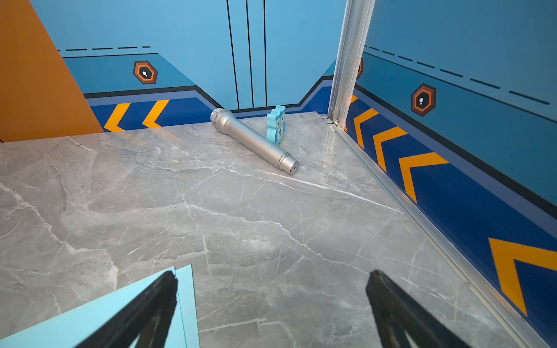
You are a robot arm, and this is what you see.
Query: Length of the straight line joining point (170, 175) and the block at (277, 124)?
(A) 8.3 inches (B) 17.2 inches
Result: A
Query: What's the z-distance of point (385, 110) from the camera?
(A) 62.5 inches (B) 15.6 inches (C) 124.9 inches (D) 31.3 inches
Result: B
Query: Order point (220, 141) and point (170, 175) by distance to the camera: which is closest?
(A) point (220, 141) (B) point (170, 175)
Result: B
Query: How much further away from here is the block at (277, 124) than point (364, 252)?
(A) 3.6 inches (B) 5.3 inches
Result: B
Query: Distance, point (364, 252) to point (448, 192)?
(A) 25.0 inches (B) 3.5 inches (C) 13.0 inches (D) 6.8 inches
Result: D
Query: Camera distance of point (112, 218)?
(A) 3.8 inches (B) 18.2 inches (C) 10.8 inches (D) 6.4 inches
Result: C
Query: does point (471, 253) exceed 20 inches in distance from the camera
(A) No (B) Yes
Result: A
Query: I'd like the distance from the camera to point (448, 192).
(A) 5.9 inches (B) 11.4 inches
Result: B
